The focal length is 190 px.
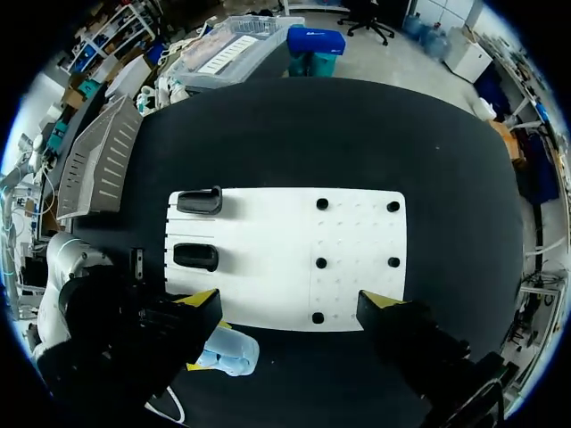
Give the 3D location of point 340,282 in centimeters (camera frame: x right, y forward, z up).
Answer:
(5.3, 18.5, -6.1)

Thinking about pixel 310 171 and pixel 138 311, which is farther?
pixel 310 171

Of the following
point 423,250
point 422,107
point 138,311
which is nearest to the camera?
point 138,311

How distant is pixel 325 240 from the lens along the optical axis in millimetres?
192

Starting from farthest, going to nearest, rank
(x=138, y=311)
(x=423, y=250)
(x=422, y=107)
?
(x=422, y=107) > (x=423, y=250) > (x=138, y=311)

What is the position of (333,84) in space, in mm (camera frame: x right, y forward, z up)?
(68, 227, 216)

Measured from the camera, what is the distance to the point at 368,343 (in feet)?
0.588

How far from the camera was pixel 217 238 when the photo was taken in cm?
20.5

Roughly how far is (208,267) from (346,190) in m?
0.165

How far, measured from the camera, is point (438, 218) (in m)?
0.188

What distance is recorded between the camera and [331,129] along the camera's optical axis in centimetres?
21.6

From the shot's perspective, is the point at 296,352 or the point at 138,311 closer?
the point at 138,311

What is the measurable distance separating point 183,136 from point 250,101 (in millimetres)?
119

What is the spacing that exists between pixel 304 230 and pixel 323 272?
48 mm

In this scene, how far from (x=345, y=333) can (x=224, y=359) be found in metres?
0.144

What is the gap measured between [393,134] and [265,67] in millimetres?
475

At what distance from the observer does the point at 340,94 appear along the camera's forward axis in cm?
22.3

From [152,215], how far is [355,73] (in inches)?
63.50

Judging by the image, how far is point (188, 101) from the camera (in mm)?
254

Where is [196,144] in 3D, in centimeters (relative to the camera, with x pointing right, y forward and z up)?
(-13.6, 23.5, 11.6)

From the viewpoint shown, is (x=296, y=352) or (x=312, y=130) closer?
(x=296, y=352)

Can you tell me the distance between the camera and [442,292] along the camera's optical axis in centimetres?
17.5

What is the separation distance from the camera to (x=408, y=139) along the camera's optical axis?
0.670 feet
